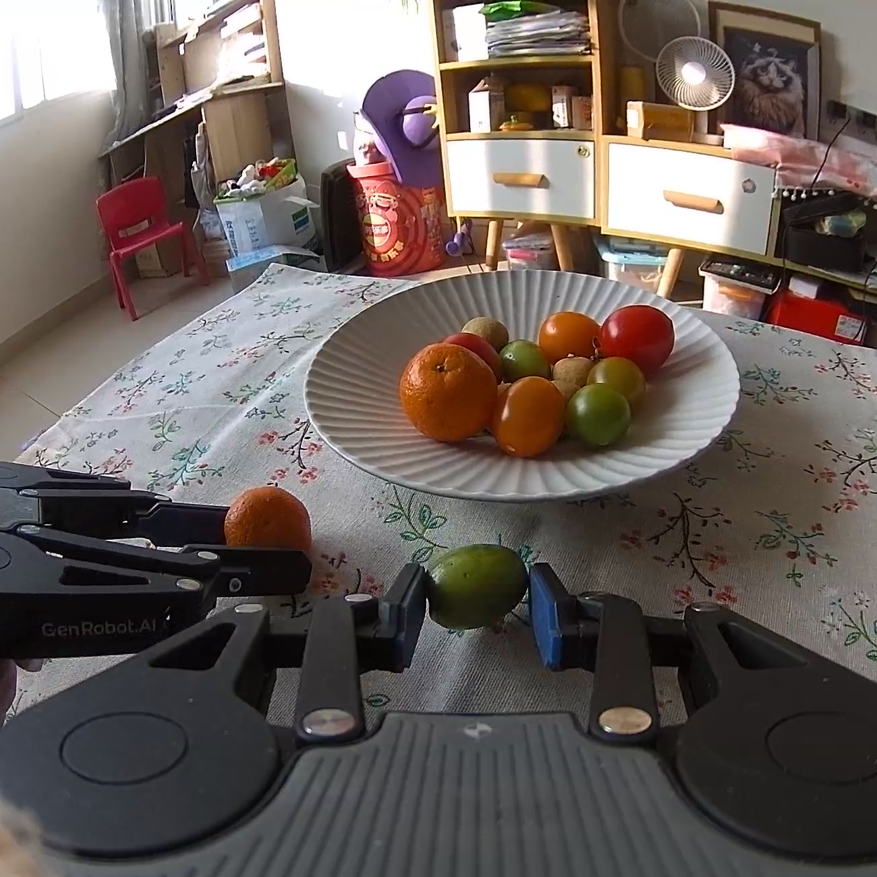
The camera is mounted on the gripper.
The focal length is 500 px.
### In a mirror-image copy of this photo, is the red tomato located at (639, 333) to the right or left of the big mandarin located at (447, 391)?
left

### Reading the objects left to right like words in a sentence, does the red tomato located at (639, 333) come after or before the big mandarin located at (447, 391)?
after

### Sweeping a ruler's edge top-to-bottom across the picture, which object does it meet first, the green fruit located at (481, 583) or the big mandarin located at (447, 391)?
the big mandarin

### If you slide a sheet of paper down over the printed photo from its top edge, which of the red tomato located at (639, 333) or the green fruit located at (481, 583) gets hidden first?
the red tomato

